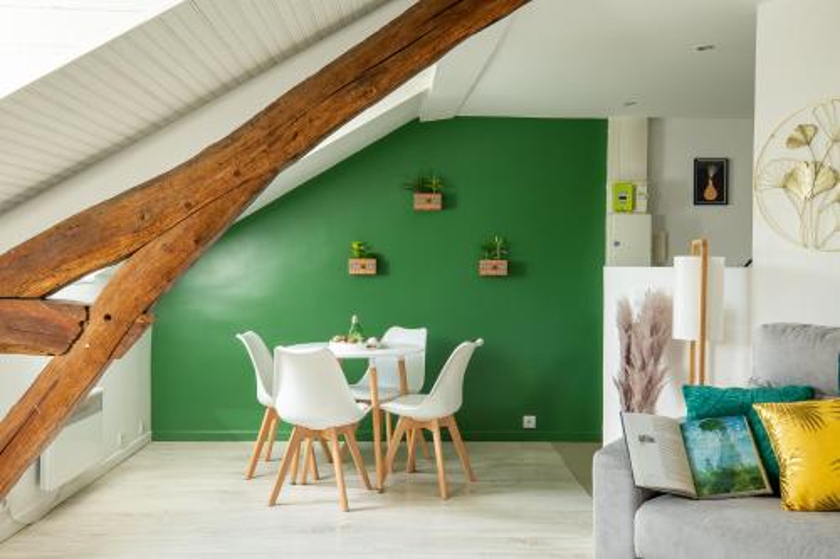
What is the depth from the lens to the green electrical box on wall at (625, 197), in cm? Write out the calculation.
Opposite edges: (623, 181), (623, 213)
Actual size across the view: about 23.2 cm
Size in the image = 213 - 181 = 32 px
Focal length: about 760 px
Distance from the camera = focal length * actual size / size in the image = 760 * 23.2 / 32 = 551.0 cm
